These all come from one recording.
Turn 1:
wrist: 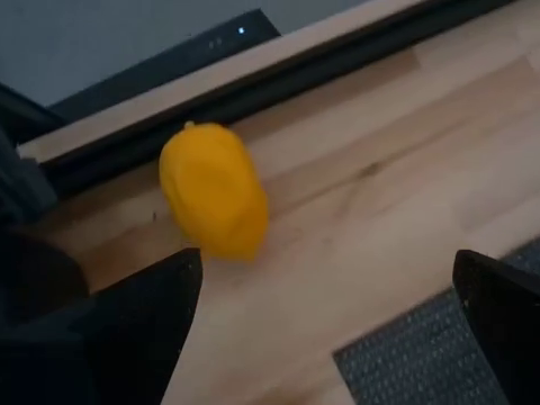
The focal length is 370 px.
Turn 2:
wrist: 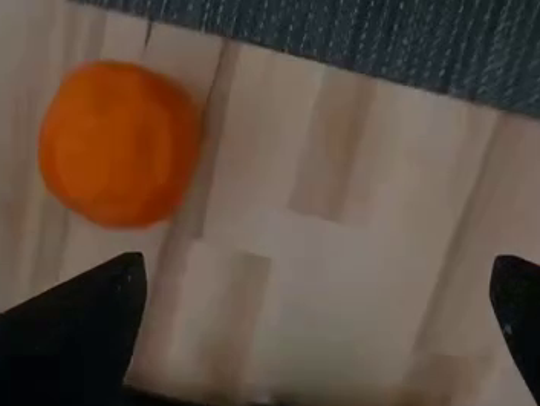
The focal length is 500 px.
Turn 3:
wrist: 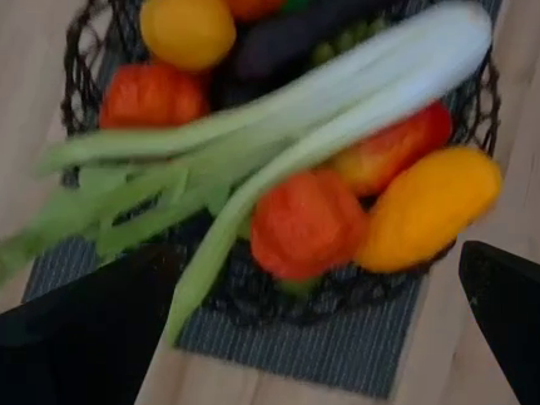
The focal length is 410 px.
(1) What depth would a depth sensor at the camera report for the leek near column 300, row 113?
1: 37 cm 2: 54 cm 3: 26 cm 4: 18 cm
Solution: 3: 26 cm
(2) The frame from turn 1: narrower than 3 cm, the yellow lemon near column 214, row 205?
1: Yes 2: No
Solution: 2: No
